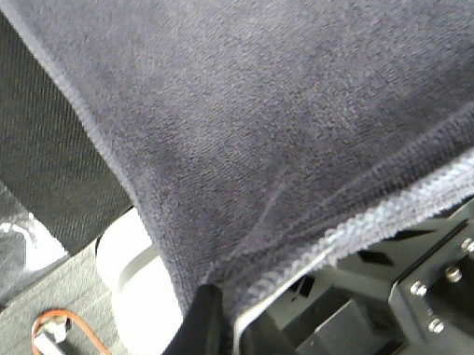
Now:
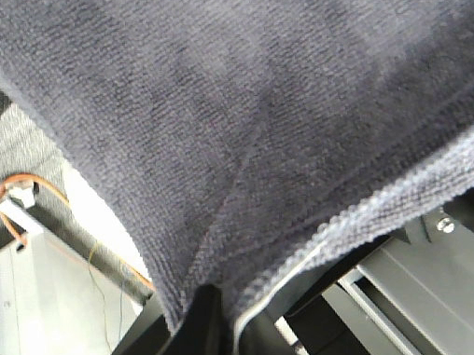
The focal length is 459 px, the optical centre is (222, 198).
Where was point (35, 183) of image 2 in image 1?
[68, 319]
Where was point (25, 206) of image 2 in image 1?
[57, 341]
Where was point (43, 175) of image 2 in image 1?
[76, 311]
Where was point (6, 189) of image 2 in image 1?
[42, 324]
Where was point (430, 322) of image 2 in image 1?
out of view
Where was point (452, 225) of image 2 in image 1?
[441, 324]
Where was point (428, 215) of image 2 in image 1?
[421, 316]
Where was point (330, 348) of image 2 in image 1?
out of view
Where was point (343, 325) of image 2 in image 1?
out of view
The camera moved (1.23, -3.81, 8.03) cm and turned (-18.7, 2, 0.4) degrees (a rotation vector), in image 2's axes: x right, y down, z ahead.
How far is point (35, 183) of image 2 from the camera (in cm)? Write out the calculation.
Same point in image 1: (68, 319)
Lens distortion: small
With the camera's turn undone = (68, 319) rotated by (18.7, -2, -0.4) degrees = (55, 168)
Parallax in x = 55 − 35 = 20 px
Pixels from centre = 55 − 222 = -167 px
Depth = (focal length × move right − pixels from centre × move ahead) / parallax = (459 × 1.23 − (-167) × 8.03) / 20 = (564.57 − (-1341.01)) / 20 = 1905.58 / 20 = 95.3 cm
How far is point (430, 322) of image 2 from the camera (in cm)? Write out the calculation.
Same point in image 1: out of view, so can't triangulate
Estimated depth ≈ 32.7 cm
